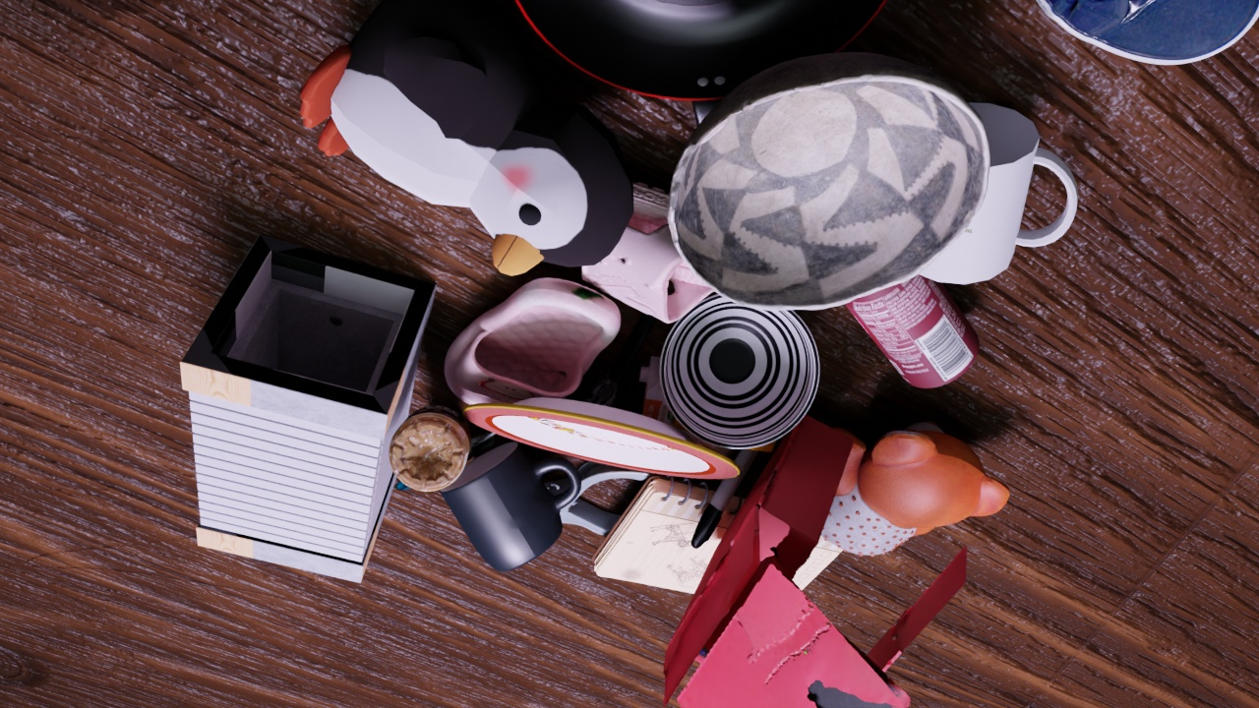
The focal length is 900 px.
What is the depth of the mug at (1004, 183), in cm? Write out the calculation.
Edges: (1014, 110), (962, 285)
Actual size across the view ≈ 11.7 cm
Size in pixels = sqrt((1014 - 962)^2 + (285 - 110)^2) = 183 px
Depth = focal length * actual size / size in pixels = 900 * 11.7 / 183 = 57.5 cm
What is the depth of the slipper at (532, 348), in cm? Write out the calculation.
Edges: (463, 402), (609, 298)
Actual size across the view ≈ 14.4 cm
Size in pixels = sqrt((609 - 463)^2 + (402 - 298)^2) = 179 px
Depth = focal length * actual size / size in pixels = 900 * 14.4 / 179 = 72.4 cm
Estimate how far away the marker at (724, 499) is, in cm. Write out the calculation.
Edges: (748, 450), (693, 547)
Actual size across the view ≈ 10.3 cm
Size in pixels = sqrt((748 - 693)^2 + (547 - 450)^2) = 112 px
Depth = focal length * actual size / size in pixels = 900 * 10.3 / 112 = 82.8 cm
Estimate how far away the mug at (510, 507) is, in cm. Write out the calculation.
Edges: (466, 534), (572, 463)
Actual size across the view ≈ 11.9 cm
Size in pixels = sqrt((572 - 466)^2 + (534 - 463)^2) = 128 px
Depth = focal length * actual size / size in pixels = 900 * 11.9 / 128 = 83.7 cm
